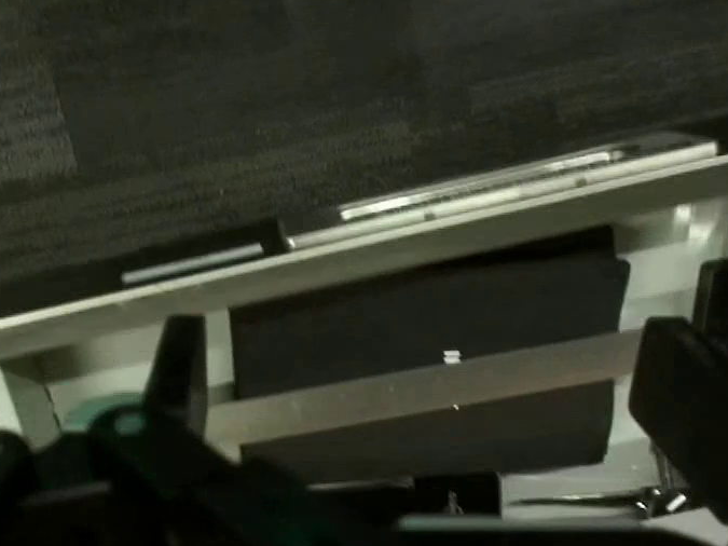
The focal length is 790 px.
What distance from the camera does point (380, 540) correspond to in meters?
0.083

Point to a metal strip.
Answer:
(429, 390)

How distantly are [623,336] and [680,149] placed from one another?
0.103 m

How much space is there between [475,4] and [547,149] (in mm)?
278

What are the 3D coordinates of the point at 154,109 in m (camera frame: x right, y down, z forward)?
(-0.352, -0.274, 1.313)

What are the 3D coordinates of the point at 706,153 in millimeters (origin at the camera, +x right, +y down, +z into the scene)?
(176, -61, 435)

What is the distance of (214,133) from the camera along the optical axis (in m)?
1.341

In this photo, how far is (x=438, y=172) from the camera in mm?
1421

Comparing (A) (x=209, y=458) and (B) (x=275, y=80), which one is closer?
(A) (x=209, y=458)

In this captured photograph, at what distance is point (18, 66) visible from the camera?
1.257 m

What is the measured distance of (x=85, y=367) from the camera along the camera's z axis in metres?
0.424

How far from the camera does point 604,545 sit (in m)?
0.095

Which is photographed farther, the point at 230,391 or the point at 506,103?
the point at 506,103

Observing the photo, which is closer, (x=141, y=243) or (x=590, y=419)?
(x=590, y=419)

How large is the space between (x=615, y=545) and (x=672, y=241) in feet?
1.303

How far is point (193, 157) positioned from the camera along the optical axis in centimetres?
134.5

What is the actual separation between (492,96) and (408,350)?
1050 mm

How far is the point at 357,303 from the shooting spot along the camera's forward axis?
16.15 inches
